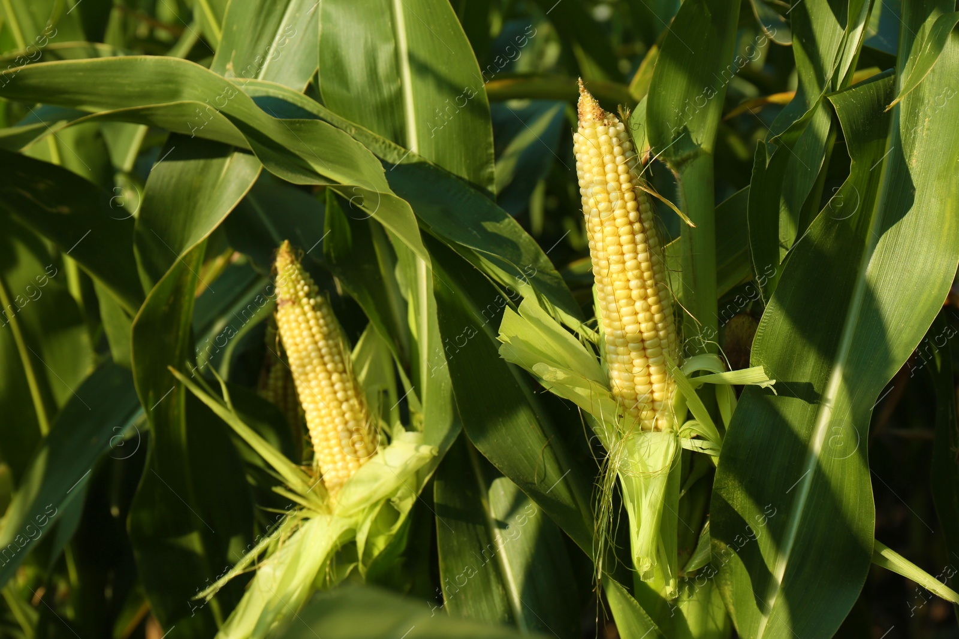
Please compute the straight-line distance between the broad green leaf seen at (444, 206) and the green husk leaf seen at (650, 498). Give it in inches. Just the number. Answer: 7.1
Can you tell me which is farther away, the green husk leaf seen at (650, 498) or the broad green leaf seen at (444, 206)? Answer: broad green leaf
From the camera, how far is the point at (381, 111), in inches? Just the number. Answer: 18.4
